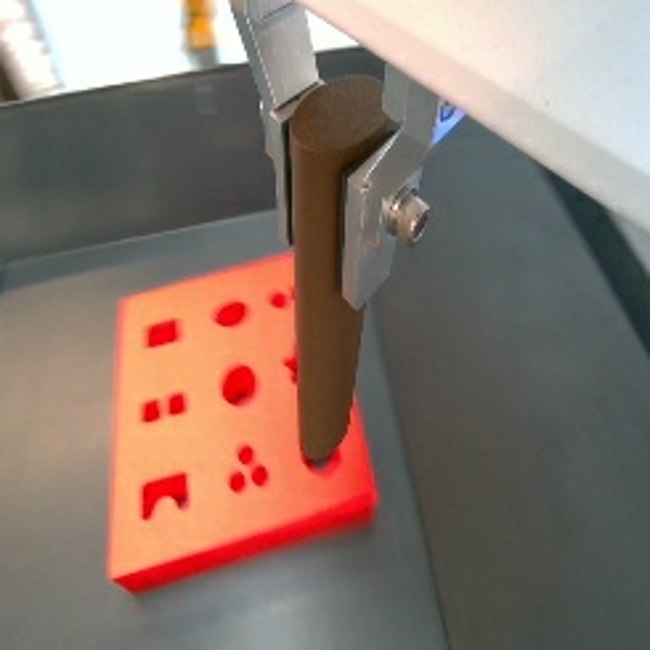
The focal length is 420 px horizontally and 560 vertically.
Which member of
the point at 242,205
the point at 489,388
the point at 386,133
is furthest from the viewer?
the point at 242,205

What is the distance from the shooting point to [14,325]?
51.0 cm

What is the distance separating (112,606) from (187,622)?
2.80 inches

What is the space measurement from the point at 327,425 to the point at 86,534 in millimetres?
329

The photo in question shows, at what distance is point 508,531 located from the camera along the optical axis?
32.8cm

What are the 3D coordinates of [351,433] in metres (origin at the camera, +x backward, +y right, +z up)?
(-0.383, 0.024, -0.075)

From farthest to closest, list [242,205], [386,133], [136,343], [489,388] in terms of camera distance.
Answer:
[242,205] → [136,343] → [489,388] → [386,133]

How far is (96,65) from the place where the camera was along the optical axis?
505 mm

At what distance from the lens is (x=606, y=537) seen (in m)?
0.280

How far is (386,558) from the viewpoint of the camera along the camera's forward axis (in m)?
0.384

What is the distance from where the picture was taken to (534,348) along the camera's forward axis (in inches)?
13.52

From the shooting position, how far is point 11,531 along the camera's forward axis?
0.397 metres

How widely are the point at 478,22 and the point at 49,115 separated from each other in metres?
0.562

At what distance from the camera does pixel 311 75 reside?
0.429 feet

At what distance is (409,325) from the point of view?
455mm

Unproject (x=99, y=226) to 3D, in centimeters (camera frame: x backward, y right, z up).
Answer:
(-55.6, -30.9, 10.1)

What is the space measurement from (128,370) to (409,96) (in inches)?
15.64

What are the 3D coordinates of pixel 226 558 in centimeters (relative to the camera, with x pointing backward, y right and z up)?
(-37.0, -8.9, -15.9)

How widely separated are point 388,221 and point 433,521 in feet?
1.049

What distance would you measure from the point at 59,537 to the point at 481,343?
0.429 m

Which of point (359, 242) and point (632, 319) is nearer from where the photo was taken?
point (359, 242)

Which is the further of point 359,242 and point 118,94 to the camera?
point 118,94

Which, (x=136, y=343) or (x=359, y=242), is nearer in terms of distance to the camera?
(x=359, y=242)
